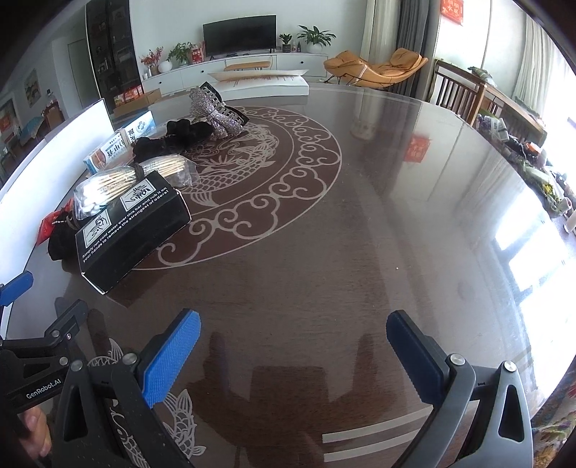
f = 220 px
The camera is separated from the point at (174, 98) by 43.9 cm.
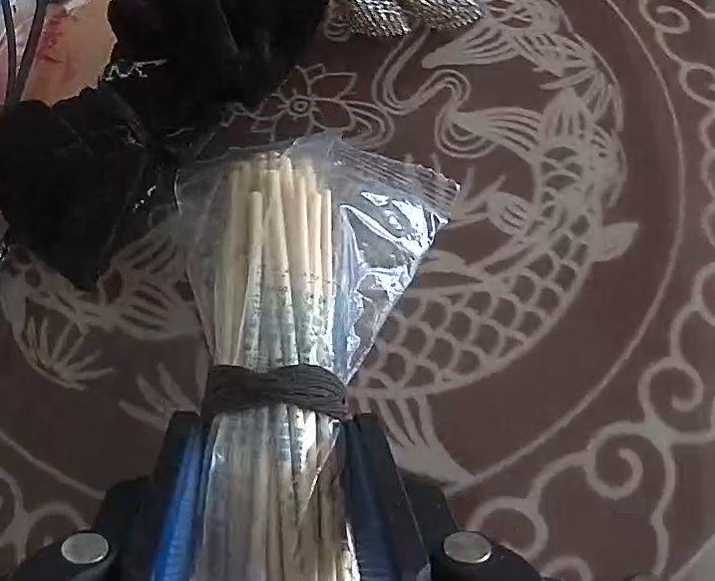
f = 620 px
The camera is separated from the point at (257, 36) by 14.9 cm.
